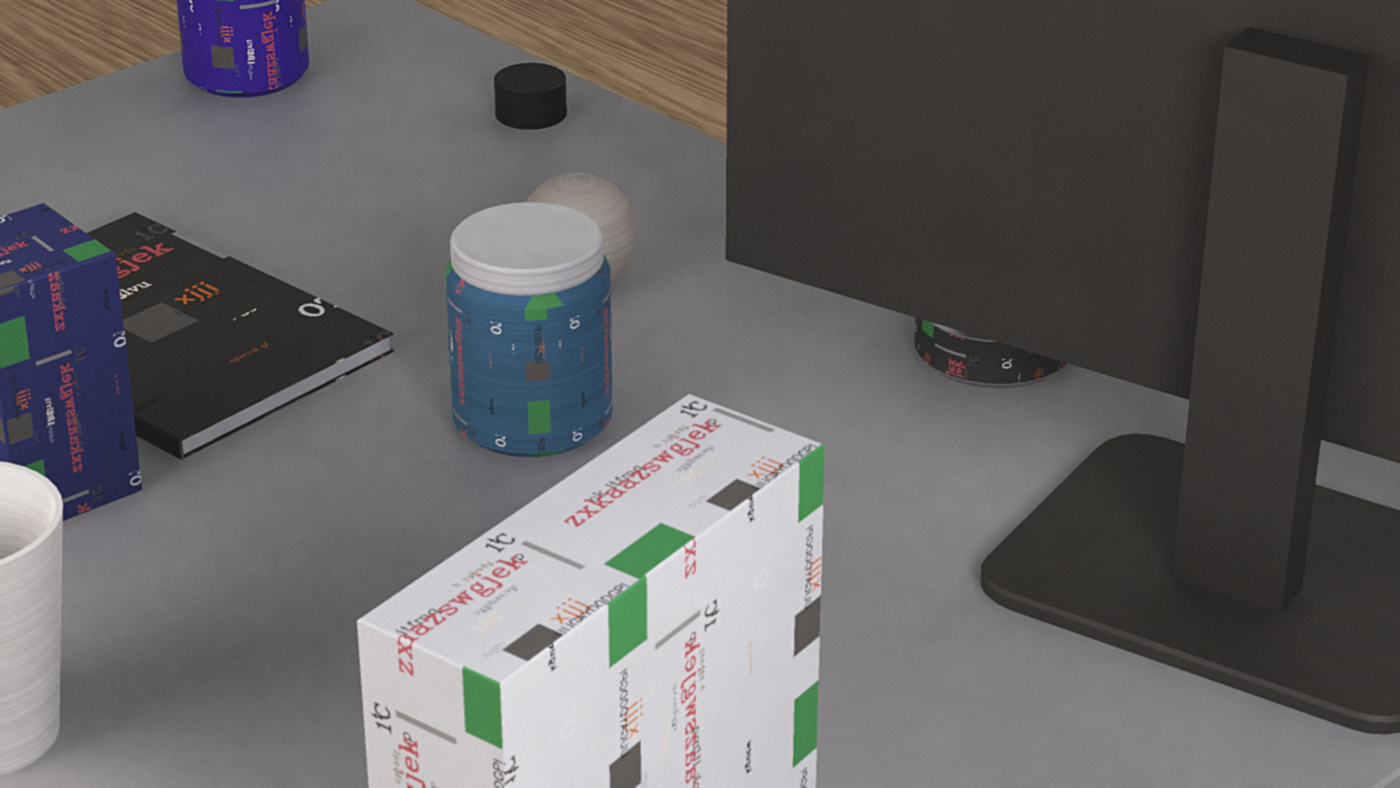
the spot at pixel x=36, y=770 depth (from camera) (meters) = 1.26
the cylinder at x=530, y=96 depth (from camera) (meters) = 1.81
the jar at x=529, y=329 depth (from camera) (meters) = 1.44
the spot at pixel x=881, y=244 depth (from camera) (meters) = 1.42
